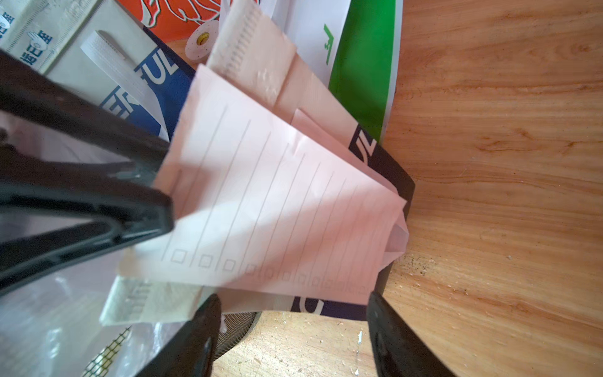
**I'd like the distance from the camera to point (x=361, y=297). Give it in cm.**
14.1 cm.

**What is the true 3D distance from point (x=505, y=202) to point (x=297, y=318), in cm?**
27.9 cm.

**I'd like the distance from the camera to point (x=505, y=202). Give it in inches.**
9.4 in.

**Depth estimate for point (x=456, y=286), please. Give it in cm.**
23.2 cm.

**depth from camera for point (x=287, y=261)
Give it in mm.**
107 mm.

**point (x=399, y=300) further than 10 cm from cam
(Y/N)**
Y.

